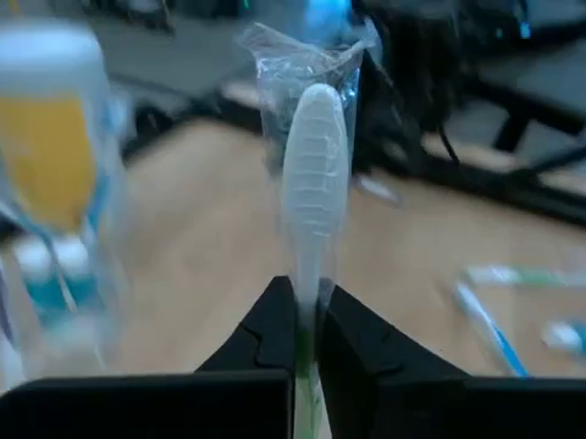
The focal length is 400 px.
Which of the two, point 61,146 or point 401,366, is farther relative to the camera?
point 61,146

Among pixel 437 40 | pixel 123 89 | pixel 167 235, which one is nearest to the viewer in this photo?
pixel 437 40

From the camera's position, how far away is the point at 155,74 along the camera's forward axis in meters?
2.997

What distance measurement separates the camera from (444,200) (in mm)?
589

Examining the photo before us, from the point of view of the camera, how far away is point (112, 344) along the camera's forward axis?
341 mm

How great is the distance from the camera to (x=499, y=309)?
1.430 feet

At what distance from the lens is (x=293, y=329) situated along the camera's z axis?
0.076 m

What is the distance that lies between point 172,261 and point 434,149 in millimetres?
460

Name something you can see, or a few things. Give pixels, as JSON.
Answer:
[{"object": "wrapped toothbrush", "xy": [309, 145]}]

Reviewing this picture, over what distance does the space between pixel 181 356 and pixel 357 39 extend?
33.5 centimetres

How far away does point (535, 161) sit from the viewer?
0.562m

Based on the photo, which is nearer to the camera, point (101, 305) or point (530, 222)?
point (101, 305)

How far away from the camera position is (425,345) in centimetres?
38.6

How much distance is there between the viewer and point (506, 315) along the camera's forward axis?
1.408ft

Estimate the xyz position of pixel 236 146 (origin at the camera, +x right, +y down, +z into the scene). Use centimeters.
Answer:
(-9.3, -11.8, 63.8)

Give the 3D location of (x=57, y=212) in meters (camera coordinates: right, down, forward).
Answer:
(-0.226, -0.006, 0.363)

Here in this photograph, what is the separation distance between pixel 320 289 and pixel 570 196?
2.132ft

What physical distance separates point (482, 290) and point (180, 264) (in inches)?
13.33
